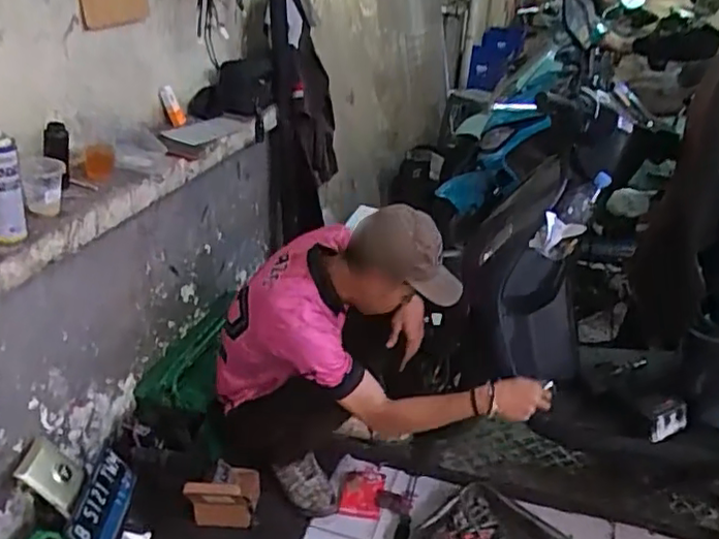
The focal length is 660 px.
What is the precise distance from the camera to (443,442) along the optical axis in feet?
6.367

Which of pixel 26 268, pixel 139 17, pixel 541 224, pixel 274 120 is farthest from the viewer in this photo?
pixel 274 120

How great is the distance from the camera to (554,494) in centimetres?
181.4

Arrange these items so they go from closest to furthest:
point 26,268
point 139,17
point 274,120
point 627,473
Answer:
point 26,268 < point 627,473 < point 139,17 < point 274,120

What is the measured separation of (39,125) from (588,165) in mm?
1214

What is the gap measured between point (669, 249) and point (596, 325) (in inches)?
32.72

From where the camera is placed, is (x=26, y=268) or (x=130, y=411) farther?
(x=130, y=411)

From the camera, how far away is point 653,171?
7.785ft

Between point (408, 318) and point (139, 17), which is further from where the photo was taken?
point (139, 17)

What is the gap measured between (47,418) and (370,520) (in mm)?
815

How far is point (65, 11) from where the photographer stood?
155.1 centimetres

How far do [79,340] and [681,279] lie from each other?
169.0cm

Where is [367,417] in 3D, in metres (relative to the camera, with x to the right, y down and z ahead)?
(0.018, 0.337, 1.495)

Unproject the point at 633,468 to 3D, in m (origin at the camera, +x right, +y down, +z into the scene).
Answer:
(0.697, 0.505, 1.632)

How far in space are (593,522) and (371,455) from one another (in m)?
0.630

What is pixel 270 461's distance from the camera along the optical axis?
73.54 inches

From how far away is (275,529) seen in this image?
5.405 ft

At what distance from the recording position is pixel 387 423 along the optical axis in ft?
4.886

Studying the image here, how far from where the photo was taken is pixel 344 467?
73.77 inches

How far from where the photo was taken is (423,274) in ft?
4.410

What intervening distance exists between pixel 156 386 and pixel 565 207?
1172 millimetres

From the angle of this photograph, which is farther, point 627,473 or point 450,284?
point 627,473

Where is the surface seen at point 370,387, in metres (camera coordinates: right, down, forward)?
(0.025, 0.266, 1.476)
